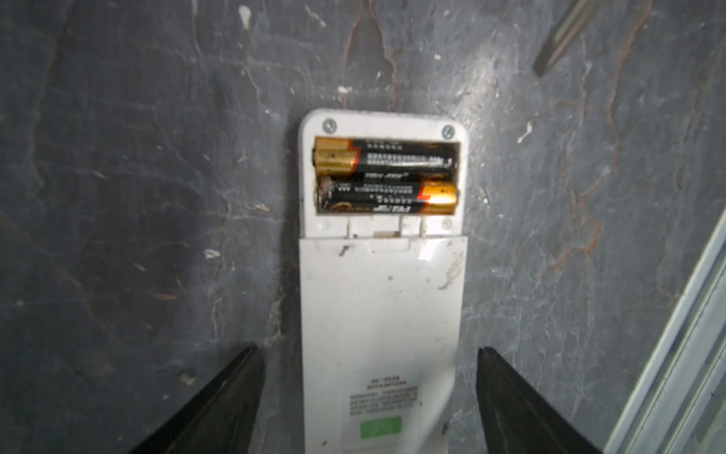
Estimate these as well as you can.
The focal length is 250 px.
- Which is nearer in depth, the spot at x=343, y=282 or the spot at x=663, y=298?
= spot at x=343, y=282
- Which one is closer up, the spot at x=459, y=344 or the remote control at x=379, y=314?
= remote control at x=379, y=314
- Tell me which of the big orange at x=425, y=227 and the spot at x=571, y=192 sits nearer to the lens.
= Not in frame.
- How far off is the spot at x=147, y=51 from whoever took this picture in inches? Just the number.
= 2.9
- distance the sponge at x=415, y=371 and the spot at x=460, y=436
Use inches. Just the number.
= Sponge not visible.
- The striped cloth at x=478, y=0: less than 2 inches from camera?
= Striped cloth not visible.
